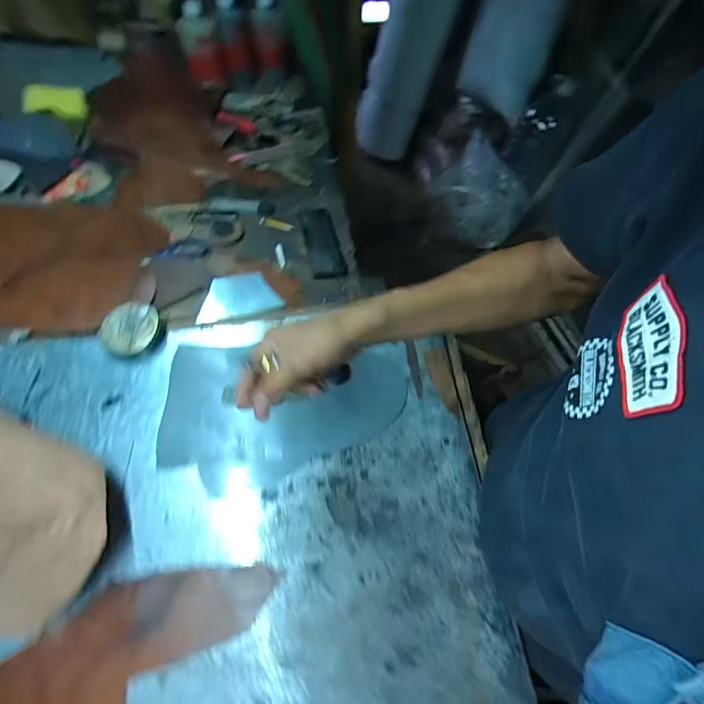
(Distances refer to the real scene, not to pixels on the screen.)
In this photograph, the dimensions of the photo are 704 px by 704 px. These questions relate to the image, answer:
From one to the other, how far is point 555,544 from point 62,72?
3.941 feet

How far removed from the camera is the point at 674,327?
22.0 cm

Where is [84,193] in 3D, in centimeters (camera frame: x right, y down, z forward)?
(-50.0, -29.6, 76.3)

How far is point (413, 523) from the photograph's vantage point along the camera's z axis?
464 mm

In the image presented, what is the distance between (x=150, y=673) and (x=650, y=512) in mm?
452

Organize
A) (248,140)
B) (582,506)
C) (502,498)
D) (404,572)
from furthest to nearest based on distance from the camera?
(248,140)
(404,572)
(502,498)
(582,506)

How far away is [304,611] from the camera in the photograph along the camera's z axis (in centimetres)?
42.0

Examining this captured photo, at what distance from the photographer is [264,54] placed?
93.7 centimetres

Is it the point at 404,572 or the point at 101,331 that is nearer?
the point at 404,572

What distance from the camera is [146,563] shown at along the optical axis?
437 millimetres

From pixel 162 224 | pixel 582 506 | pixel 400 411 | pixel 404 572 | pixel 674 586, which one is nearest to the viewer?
pixel 674 586

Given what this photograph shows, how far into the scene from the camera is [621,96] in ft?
4.00

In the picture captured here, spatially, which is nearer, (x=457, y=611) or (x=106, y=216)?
(x=457, y=611)

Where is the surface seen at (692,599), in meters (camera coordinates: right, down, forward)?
(0.163, 0.118, 0.195)

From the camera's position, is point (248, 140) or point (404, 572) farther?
point (248, 140)

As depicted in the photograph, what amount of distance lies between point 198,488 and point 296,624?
7.09 inches

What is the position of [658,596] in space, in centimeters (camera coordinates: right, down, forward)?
(16.0, 12.8, 21.4)

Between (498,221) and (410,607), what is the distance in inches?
61.11

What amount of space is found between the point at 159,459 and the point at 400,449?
0.957 ft

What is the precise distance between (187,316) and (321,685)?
1.608ft

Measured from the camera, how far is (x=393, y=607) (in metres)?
0.43

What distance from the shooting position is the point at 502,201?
158.3cm

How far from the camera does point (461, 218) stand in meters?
1.61
